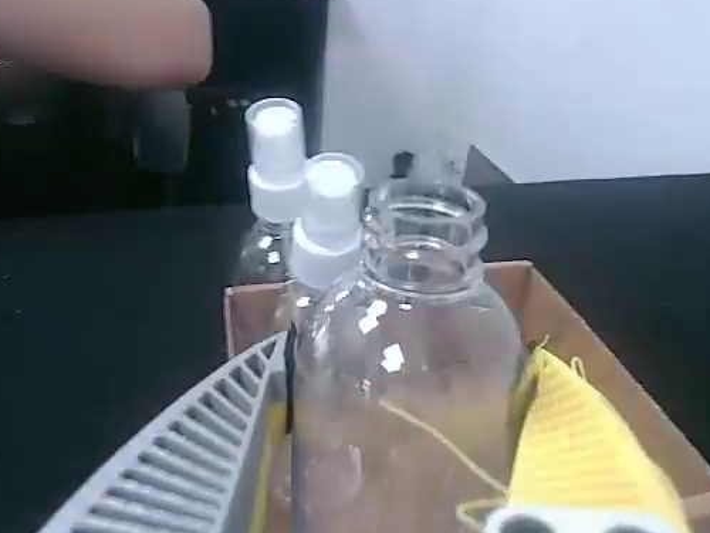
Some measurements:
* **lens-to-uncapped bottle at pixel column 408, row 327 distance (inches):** 4.1
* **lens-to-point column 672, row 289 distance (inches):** 17.3
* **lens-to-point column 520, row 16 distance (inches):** 43.7
